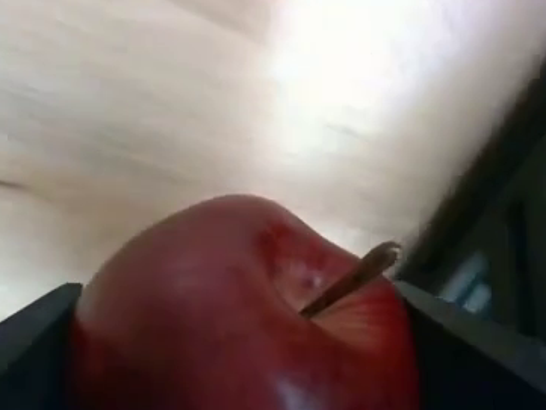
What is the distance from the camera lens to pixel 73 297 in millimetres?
92

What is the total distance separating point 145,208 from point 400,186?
0.080 metres

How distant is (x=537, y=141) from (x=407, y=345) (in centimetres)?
8.7

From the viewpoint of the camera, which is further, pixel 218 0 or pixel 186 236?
pixel 218 0

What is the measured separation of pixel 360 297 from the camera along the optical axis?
9.0 cm

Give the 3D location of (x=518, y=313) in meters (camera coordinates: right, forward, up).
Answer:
(0.063, 0.137, -0.029)

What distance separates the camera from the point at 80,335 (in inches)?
3.16

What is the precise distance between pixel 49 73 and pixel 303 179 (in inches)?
2.89

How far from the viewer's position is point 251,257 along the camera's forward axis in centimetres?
8.4

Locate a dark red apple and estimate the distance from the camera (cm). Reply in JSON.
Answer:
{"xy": [238, 335], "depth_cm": 7.2}

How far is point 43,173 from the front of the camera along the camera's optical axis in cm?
11.0

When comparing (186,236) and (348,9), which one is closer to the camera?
(186,236)

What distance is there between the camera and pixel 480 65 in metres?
0.148

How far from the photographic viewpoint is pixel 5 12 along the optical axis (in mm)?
91

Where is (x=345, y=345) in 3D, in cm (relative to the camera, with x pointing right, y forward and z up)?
(1.1, 7.9, -2.2)

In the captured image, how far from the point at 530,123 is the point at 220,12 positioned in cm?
9.9

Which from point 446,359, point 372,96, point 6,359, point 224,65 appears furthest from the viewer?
point 372,96

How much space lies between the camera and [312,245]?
0.305 ft
